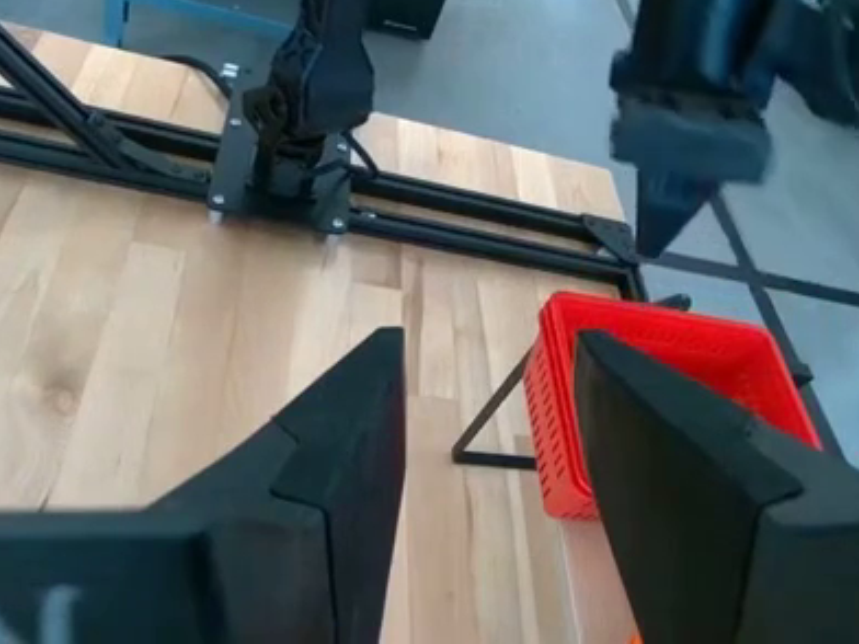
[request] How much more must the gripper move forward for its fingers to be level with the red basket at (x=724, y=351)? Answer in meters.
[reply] 0.300
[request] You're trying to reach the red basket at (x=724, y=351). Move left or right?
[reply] right
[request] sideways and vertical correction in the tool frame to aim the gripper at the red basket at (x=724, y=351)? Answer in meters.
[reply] right: 0.178, then down: 0.164
